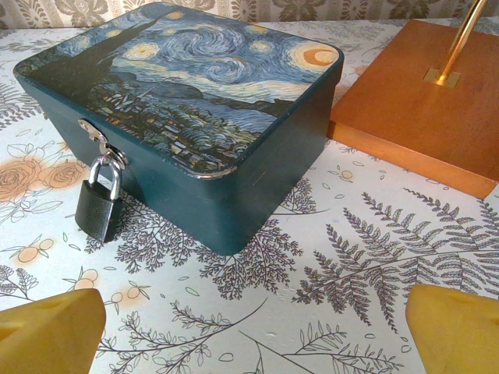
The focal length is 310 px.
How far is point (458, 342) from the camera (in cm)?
7.2
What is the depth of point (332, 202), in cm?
20.5
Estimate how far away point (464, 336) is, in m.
0.070
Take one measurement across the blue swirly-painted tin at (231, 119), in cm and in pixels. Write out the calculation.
Actual size ≈ 18.5 cm
Edge pixels: (96, 27), (306, 171)
Apparent size = sqrt((306 - 96)^2 + (171 - 27)^2) = 255 px
